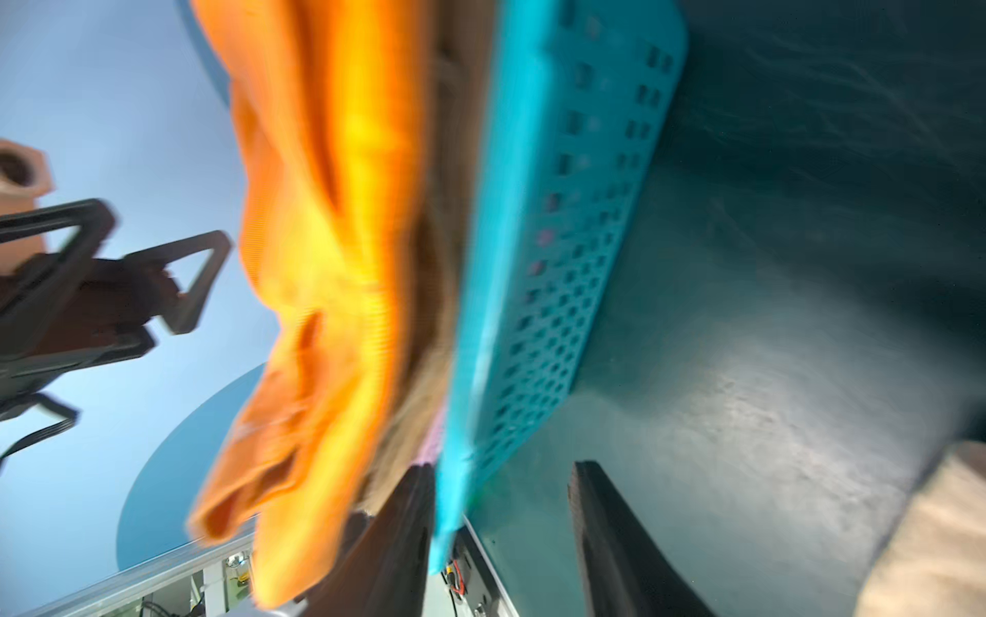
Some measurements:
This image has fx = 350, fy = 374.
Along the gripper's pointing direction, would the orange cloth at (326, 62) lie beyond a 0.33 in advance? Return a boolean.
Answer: true
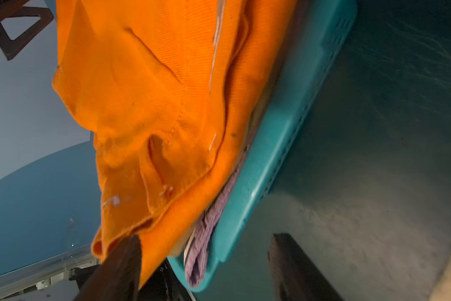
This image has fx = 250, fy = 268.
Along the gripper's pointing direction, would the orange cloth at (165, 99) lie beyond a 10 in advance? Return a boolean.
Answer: false
